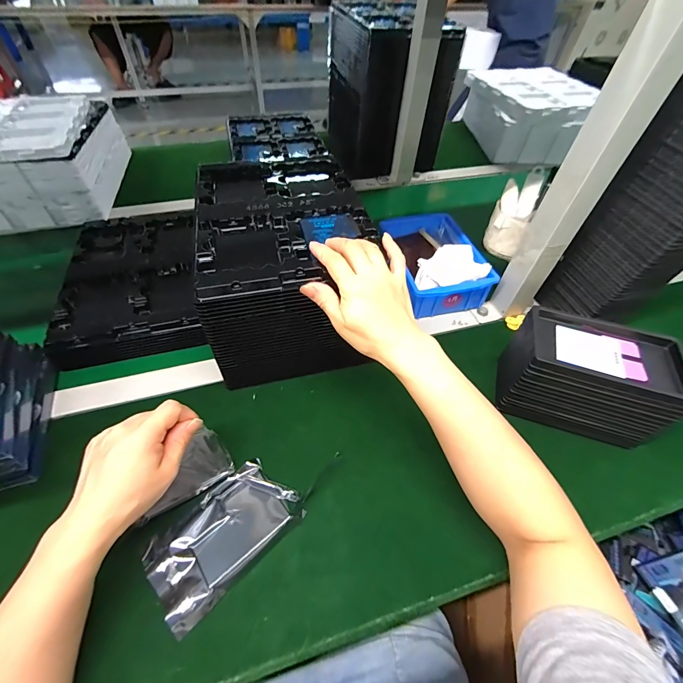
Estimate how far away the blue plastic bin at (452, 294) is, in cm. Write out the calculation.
Edges: (423, 214), (463, 311)
Actual size ≈ 18.2 cm
Size in the image = √((463 - 423)² + (311 - 214)²) = 105 px
Focal length ≈ 340 px
Distance from the camera = focal length · actual size / size in the image = 340 · 18.2 / 105 = 58.9 cm
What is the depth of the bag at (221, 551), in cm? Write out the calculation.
Edges: (164, 622), (296, 491)
Actual size ≈ 18.8 cm
Size in the image = √((296 - 164)² + (622 - 491)²) = 186 px
Distance from the camera = focal length · actual size / size in the image = 340 · 18.8 / 186 = 34.4 cm
